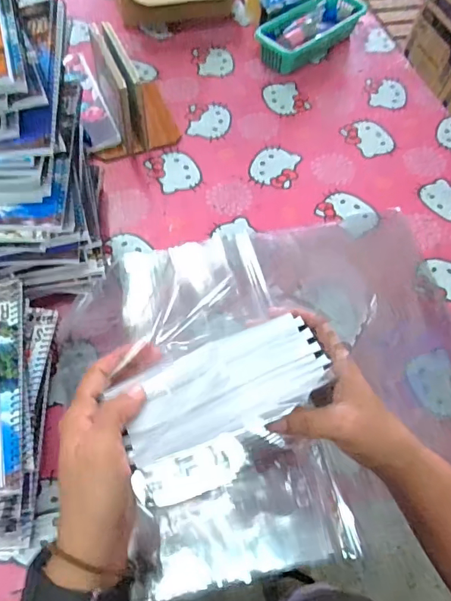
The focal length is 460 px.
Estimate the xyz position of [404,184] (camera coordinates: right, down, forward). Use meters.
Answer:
(0.269, -0.174, 0.705)

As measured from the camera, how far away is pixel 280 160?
703mm

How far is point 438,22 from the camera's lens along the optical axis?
68.75 inches

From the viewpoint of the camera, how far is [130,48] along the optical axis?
81.9cm

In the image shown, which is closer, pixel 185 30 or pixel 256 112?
pixel 256 112

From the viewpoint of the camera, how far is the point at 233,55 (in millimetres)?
829

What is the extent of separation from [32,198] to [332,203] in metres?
0.42

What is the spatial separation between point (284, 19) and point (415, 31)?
1372 mm

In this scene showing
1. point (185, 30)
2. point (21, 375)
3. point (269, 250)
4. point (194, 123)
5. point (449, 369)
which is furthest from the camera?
point (185, 30)

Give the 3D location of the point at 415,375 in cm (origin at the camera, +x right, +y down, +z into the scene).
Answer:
(22.1, 8.7, 54.4)

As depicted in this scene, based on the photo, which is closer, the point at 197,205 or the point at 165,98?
the point at 197,205

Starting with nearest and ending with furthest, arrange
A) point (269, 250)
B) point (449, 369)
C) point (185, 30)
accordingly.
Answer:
point (449, 369), point (269, 250), point (185, 30)

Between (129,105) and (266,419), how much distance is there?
0.47 metres

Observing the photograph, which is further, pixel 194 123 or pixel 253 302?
pixel 194 123

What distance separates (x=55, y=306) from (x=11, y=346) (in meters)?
0.13

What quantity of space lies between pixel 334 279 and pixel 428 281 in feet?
0.41

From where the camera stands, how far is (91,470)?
0.26 metres

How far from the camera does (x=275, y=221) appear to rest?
0.65 meters

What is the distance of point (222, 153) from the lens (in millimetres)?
706

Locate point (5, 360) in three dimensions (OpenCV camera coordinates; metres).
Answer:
(-0.195, 0.054, 0.398)

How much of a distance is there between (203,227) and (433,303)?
31.4cm

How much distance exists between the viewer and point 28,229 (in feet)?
1.34

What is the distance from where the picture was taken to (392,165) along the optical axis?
72.3cm
